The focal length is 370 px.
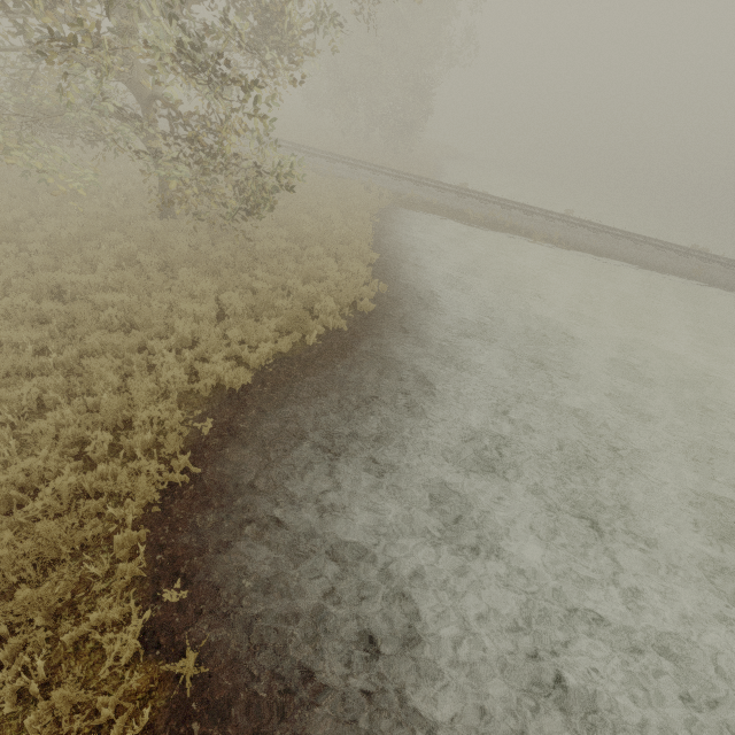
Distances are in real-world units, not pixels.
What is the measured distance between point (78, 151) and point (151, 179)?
197 inches

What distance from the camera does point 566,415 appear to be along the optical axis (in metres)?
9.52

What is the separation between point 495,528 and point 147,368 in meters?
7.42

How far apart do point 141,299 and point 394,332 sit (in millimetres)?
6456

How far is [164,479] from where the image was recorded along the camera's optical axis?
5730 mm

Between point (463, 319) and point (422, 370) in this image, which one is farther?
point (463, 319)

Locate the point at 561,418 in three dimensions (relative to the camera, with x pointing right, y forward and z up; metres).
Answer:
(4.92, 9.35, -1.30)

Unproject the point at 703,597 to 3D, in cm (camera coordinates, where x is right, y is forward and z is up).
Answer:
(588, 643, -403)

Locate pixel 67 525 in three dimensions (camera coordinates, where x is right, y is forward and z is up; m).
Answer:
(-4.03, 4.93, -2.12)

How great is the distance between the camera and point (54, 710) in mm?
3533

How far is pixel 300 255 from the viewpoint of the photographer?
42.0ft

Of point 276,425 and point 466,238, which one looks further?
point 466,238

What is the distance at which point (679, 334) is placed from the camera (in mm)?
16016

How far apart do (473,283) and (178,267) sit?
420 inches

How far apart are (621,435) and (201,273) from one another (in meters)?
12.1

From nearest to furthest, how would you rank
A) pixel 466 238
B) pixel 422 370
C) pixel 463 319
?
pixel 422 370
pixel 463 319
pixel 466 238

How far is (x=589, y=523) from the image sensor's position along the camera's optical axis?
7.09 meters

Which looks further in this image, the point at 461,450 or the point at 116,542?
the point at 461,450

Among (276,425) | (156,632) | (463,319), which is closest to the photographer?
(156,632)

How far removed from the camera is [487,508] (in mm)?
6809

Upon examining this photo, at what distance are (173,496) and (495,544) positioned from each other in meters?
5.31

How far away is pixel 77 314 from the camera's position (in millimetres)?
7441
